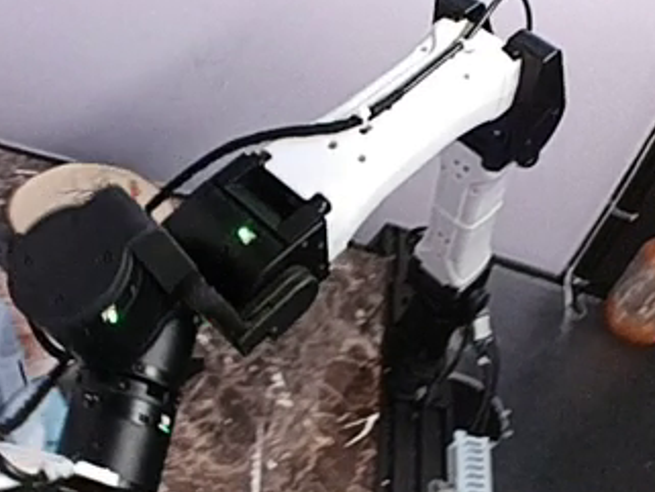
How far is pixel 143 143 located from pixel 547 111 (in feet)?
2.068

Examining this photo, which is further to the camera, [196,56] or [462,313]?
[196,56]

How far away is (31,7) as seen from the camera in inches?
32.72

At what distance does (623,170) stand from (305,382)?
20.36 inches

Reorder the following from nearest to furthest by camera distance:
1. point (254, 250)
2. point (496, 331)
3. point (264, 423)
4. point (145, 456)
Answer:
point (145, 456) → point (254, 250) → point (264, 423) → point (496, 331)

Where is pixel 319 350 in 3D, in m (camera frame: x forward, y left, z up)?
(0.764, 0.009, -0.114)

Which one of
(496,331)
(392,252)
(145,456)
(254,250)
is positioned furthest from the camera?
(392,252)

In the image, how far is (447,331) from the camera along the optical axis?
0.760m

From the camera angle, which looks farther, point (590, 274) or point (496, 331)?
point (590, 274)

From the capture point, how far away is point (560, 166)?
2.953 feet

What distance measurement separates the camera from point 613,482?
0.738 metres

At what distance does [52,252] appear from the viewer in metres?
0.287

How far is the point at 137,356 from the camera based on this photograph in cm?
31.7

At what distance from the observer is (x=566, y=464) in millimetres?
739

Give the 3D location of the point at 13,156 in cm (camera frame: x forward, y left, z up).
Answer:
(86.7, 41.8, 12.5)

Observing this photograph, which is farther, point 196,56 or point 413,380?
point 196,56

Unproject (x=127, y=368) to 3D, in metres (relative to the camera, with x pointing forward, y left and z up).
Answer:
(0.322, 0.096, -0.058)

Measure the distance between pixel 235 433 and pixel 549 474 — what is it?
35.1 cm

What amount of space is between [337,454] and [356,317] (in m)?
0.199

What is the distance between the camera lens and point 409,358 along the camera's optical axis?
775 mm

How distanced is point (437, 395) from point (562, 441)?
16.4 centimetres

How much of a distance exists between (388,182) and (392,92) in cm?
5.8

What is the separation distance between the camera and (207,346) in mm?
720
